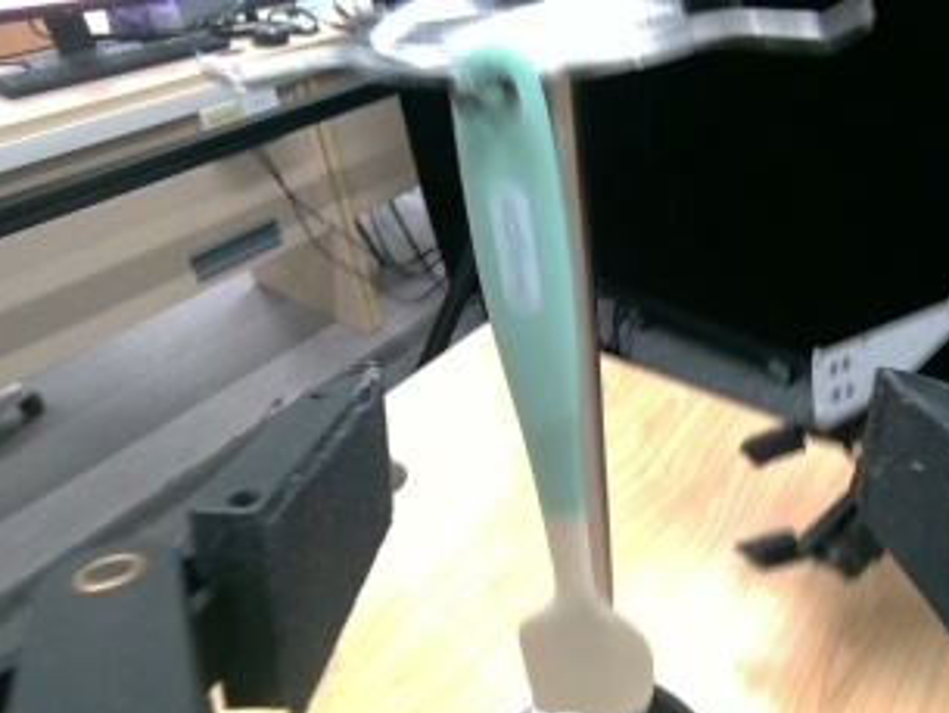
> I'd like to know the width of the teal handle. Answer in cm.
1.6 cm
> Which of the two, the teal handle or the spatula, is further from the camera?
The spatula
